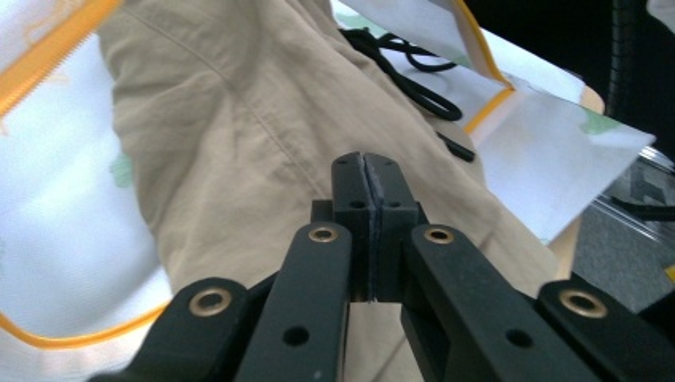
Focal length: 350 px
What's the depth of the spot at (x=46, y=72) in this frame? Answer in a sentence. Measured from the camera, the spot at (x=46, y=72) is 9.6 centimetres away.
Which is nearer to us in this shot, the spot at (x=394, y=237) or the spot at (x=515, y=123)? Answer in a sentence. Comparing the spot at (x=394, y=237) and the spot at (x=515, y=123), the smaller distance from the camera belongs to the spot at (x=394, y=237).
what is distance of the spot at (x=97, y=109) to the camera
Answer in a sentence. As far as I can tell, the spot at (x=97, y=109) is 19.9 centimetres from the camera.
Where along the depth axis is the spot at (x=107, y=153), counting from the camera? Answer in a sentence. From where the picture was taken, the spot at (x=107, y=153) is about 18.5 centimetres away.
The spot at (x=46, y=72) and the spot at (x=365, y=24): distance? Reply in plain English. Straight-line distance, the spot at (x=46, y=72) to the spot at (x=365, y=24): 26.2 centimetres.
